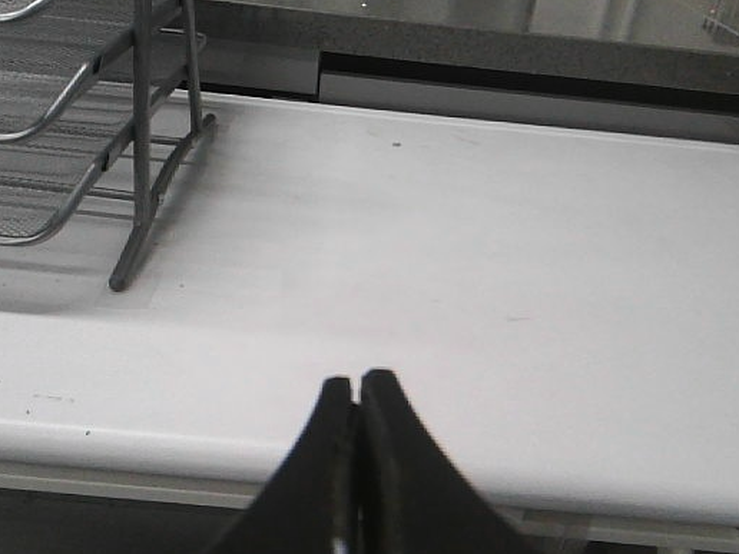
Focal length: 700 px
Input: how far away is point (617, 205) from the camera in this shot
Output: around 598 mm
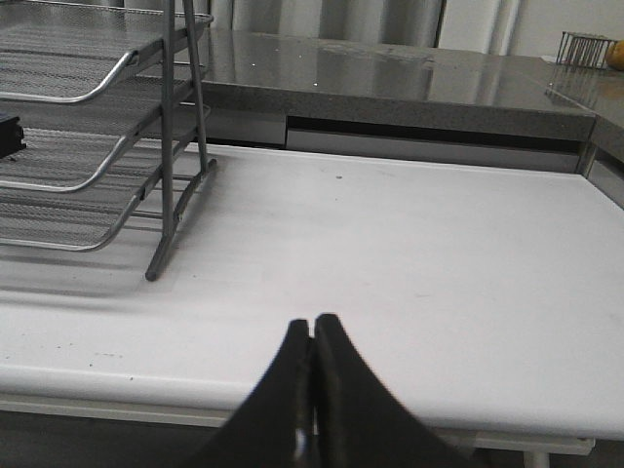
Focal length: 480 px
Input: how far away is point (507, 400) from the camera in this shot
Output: around 341 mm
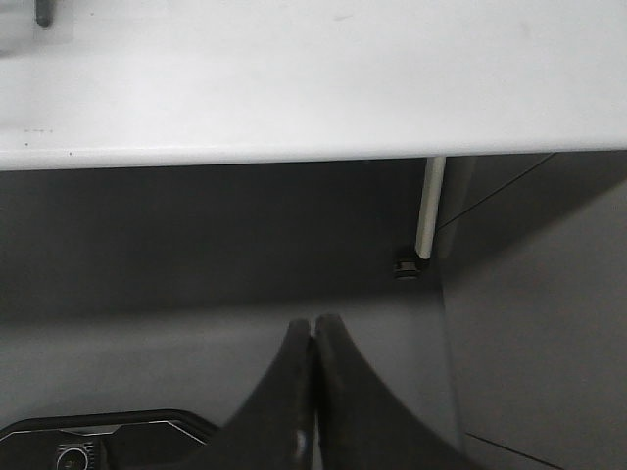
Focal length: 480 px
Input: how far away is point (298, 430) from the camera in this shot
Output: around 69 mm
